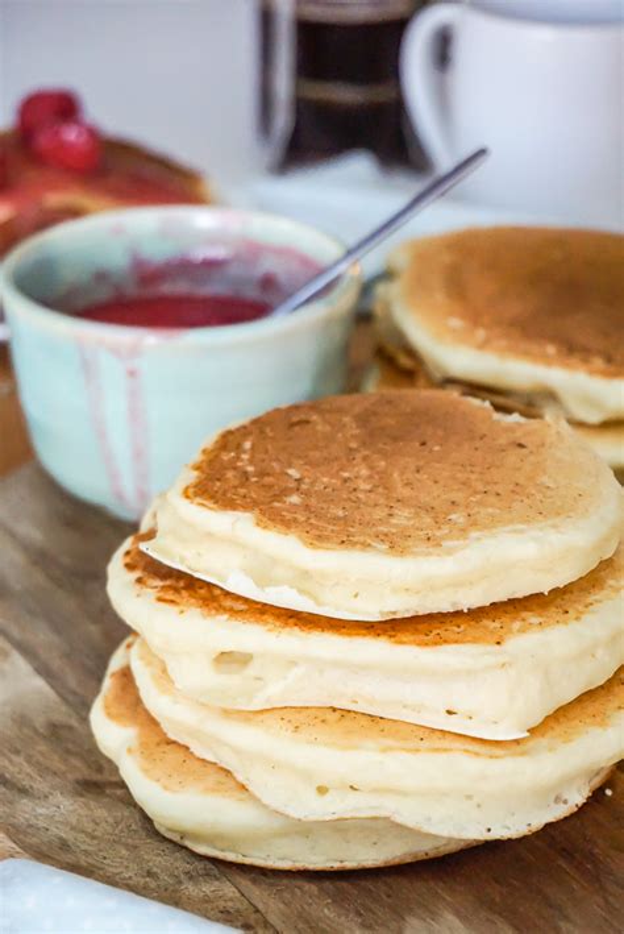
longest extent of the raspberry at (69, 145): 0.02m
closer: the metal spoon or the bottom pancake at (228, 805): the bottom pancake
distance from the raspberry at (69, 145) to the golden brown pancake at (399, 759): 0.32m
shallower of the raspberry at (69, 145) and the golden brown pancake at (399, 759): the golden brown pancake
